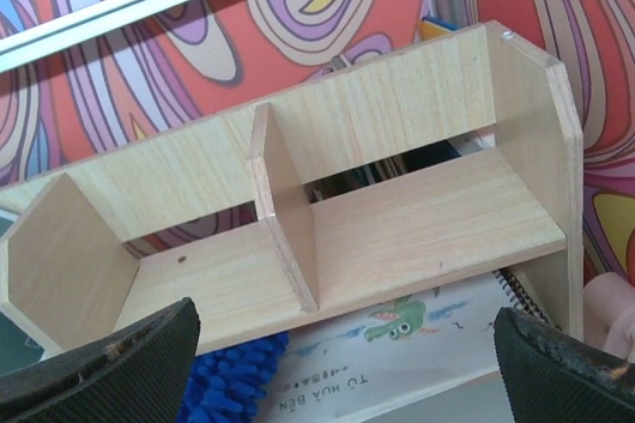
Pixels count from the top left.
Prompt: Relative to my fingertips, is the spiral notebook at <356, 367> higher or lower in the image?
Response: lower

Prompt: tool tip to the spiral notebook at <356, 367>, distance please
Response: 11.8 inches

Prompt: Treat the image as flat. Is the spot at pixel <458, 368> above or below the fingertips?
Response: below

